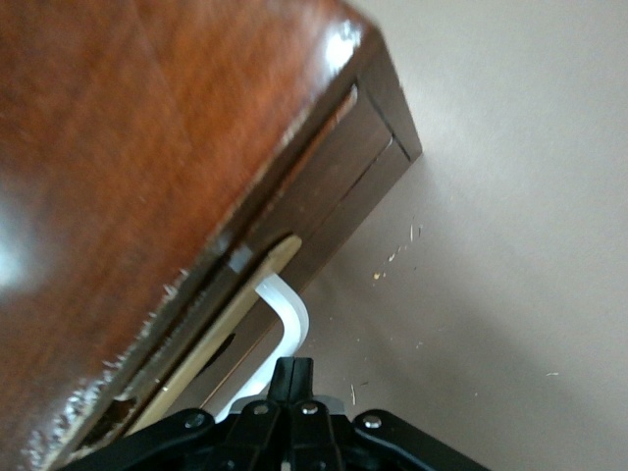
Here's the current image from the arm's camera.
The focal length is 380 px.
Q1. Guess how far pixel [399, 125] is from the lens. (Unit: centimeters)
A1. Approximately 17 centimeters.

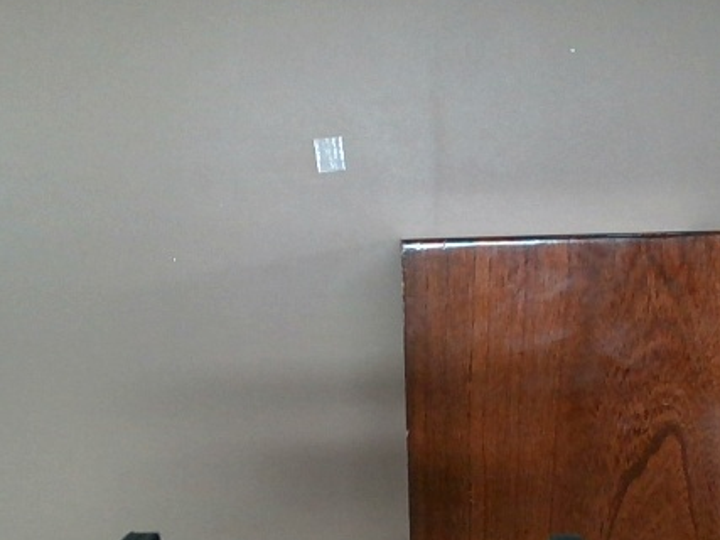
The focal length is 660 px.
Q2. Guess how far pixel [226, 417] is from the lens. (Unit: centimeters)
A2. Approximately 59 centimeters.

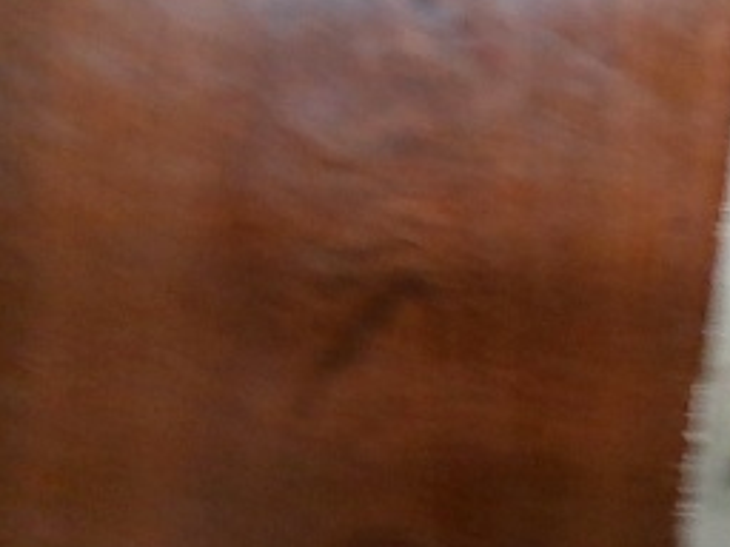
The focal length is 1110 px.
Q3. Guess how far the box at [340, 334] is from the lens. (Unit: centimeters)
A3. Approximately 36 centimeters.

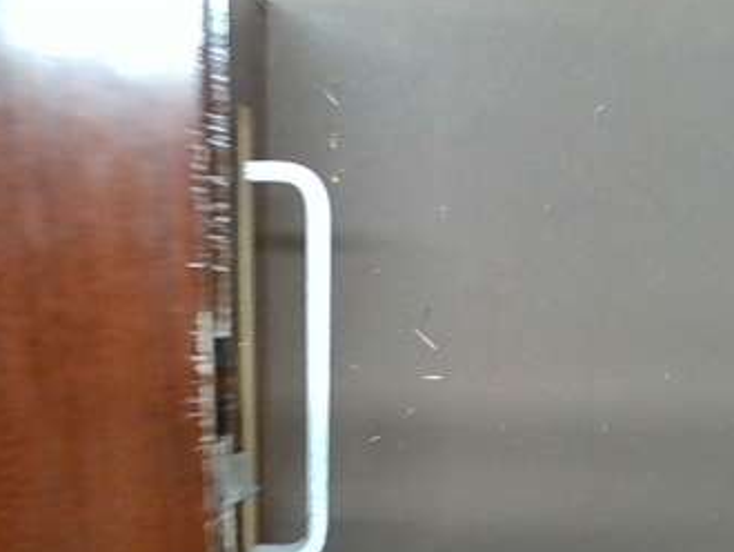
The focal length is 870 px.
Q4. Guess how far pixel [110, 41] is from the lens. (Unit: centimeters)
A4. Approximately 27 centimeters.

